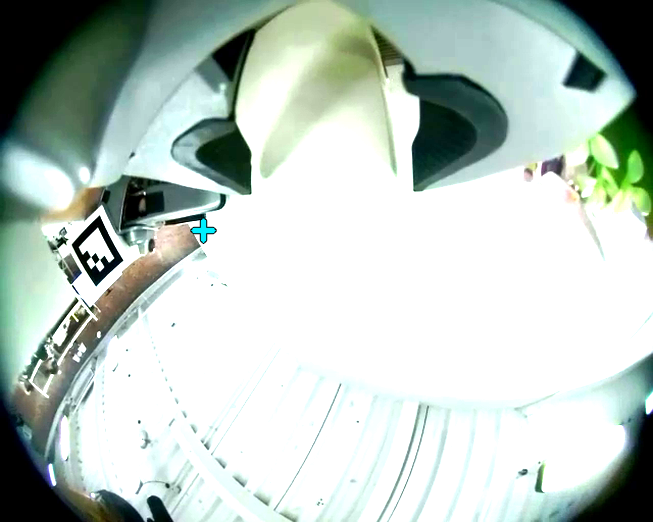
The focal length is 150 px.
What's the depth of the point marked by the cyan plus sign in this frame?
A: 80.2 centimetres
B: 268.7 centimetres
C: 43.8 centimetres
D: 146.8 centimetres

C

